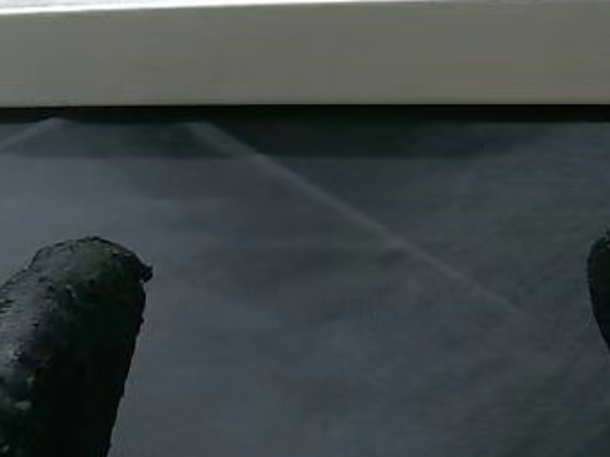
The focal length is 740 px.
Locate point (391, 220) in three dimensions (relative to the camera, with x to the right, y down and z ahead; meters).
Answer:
(0.021, -0.002, 0.173)

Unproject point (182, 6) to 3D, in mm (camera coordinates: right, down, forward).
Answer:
(-33, -60, 192)

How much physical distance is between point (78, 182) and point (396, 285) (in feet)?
0.305

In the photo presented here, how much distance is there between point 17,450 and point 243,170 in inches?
5.26

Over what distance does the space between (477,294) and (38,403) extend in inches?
4.20

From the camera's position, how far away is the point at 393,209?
0.175 m

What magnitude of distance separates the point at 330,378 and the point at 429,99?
89mm

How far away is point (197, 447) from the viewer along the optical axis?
0.453ft

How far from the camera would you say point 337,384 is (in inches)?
5.70

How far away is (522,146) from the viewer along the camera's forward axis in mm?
183

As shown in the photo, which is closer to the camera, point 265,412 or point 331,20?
point 265,412

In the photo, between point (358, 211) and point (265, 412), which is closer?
point (265, 412)

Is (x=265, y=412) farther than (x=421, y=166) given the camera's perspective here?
No

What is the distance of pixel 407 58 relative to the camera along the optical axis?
0.191m

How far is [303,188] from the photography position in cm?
18.4

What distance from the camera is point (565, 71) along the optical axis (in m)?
0.181

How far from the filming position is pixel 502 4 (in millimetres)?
173

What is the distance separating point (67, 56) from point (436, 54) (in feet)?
0.350

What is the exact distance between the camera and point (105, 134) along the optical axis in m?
0.212

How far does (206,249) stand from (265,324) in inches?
1.09

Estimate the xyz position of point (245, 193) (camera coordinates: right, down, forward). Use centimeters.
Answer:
(-1.5, -0.9, 18.6)
